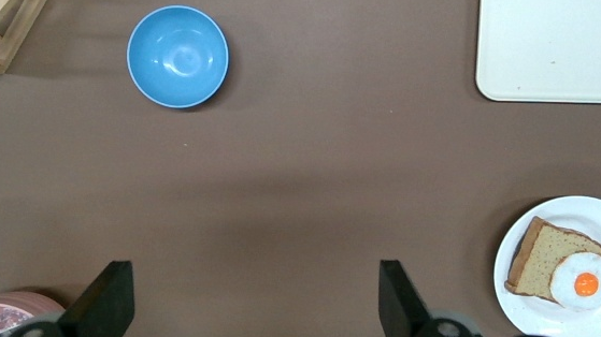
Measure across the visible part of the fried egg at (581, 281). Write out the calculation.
True span ≈ 8.1 cm
Edges: (581, 252), (581, 309)
Apparent span = 309 - 252 = 57 px
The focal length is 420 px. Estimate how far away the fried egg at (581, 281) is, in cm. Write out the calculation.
Depth = focal length × true span / apparent span = 420 × 8.1 / 57 = 59.7 cm
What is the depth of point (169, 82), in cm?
58.7
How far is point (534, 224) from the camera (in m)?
0.578
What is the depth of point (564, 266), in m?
0.581
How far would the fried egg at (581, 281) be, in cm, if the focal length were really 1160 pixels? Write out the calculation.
Depth = focal length × true span / apparent span = 1160 × 8.1 / 57 = 164.8 cm
